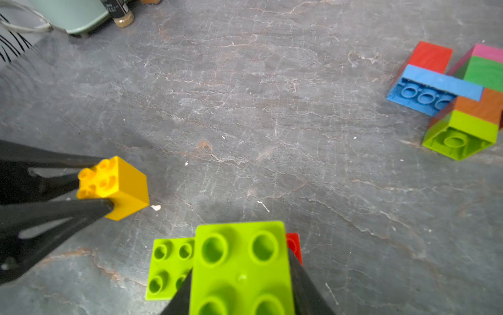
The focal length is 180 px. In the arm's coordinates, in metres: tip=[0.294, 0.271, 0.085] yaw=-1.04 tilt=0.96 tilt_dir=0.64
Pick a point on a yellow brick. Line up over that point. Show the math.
Yellow brick: at (112, 180)
Spot straight below the gripper: (247, 257)
Gap right in the picture ≈ -0.105 m
Gap up in the picture ≈ 0.046 m
Picture right, in the arm's axes = (cos(yaw), sin(yaw)) = (cos(-1.04), sin(-1.04)) = (0.506, -0.862)
Picture up, in the arm's axes = (-sin(yaw), cos(yaw)) = (0.862, 0.506)
Move = gap right * picture right + gap up * picture up = -0.105 * (0.506, -0.862) + 0.046 * (0.862, 0.506) = (-0.013, 0.114) m
Target = tip + move = (0.294, 0.271) + (-0.013, 0.114) = (0.281, 0.385) m
Distance to move = sqrt((-0.013)^2 + 0.114^2) = 0.115 m
Already lined up (within 0.02 m)? 0.115 >= 0.02, so no
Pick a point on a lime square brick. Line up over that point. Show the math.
Lime square brick: at (241, 281)
Spot straight below the gripper: (247, 257)
Gap right in the picture ≈ 0.003 m
Gap up in the picture ≈ -0.007 m
Picture right, in the arm's axes = (cos(yaw), sin(yaw)) = (cos(-1.04), sin(-1.04)) = (0.506, -0.862)
Picture up, in the arm's axes = (-sin(yaw), cos(yaw)) = (0.862, 0.506)
Move = gap right * picture right + gap up * picture up = 0.003 * (0.506, -0.862) + (-0.007) * (0.862, 0.506) = (-0.005, -0.006) m
Target = tip + move = (0.294, 0.271) + (-0.005, -0.006) = (0.289, 0.265) m
Distance to move = sqrt((-0.005)^2 + (-0.006)^2) = 0.008 m
Already lined up (within 0.02 m)? 0.008 < 0.02, so yes
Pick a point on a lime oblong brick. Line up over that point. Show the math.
Lime oblong brick: at (453, 140)
Spot straight below the gripper: (247, 257)
Gap right in the picture ≈ 0.186 m
Gap up in the picture ≈ 0.092 m
Picture right, in the arm's axes = (cos(yaw), sin(yaw)) = (cos(-1.04), sin(-1.04)) = (0.506, -0.862)
Picture up, in the arm's axes = (-sin(yaw), cos(yaw)) = (0.862, 0.506)
Move = gap right * picture right + gap up * picture up = 0.186 * (0.506, -0.862) + 0.092 * (0.862, 0.506) = (0.173, -0.114) m
Target = tip + move = (0.294, 0.271) + (0.173, -0.114) = (0.467, 0.157) m
Distance to move = sqrt(0.173^2 + (-0.114)^2) = 0.207 m
Already lined up (within 0.02 m)? 0.207 >= 0.02, so no
